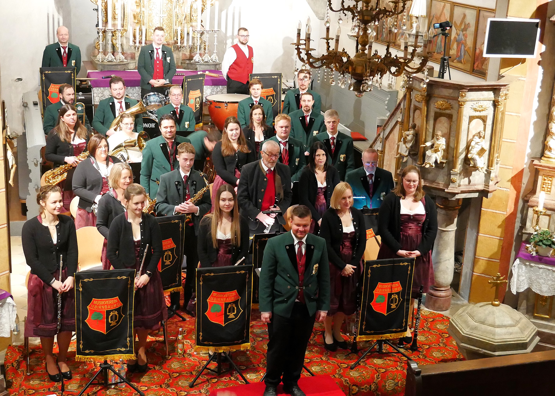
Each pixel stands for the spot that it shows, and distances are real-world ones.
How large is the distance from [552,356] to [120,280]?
3.18 metres

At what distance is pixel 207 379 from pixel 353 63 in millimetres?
2725

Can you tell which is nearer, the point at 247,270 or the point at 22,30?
the point at 247,270

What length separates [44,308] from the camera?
16.0ft

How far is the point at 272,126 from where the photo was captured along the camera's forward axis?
833 cm

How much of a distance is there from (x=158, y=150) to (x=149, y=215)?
5.12ft

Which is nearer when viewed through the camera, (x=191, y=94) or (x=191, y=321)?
(x=191, y=321)

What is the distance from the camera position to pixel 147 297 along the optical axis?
5.02 metres

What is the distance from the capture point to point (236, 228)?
5172mm

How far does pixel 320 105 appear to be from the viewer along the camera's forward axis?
8797mm

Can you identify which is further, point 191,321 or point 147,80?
point 147,80

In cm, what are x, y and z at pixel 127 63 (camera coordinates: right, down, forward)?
(-265, -238, 1135)

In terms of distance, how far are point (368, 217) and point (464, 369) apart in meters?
3.80

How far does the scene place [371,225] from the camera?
621cm

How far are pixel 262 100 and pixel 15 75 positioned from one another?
15.5 feet

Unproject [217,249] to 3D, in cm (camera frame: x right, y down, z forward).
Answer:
(-49, 42, 525)

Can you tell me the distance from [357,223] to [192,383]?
1.83m

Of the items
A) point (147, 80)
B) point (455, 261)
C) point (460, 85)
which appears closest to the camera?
point (460, 85)

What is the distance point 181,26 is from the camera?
1196cm

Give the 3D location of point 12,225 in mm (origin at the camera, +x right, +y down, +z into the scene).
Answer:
(-3316, 344, 8039)

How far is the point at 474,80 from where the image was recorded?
25.3ft

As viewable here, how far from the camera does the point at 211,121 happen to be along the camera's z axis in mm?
10242

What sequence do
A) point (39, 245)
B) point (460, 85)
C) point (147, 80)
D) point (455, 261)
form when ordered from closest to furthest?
1. point (39, 245)
2. point (460, 85)
3. point (455, 261)
4. point (147, 80)
